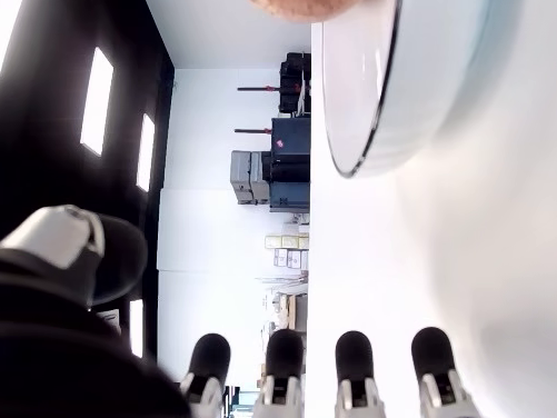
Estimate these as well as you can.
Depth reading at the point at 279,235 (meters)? Its depth is about 4.02m.
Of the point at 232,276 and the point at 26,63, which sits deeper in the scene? The point at 232,276 is more distant.
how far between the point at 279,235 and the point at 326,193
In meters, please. I'd say 3.50m.
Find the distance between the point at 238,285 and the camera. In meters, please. It's about 3.97m away.
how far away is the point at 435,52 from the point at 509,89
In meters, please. Approximately 0.03m.
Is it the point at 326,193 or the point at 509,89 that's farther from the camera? I think the point at 326,193.
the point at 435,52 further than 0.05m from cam yes
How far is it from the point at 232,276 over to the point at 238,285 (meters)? The distance is about 0.09m.
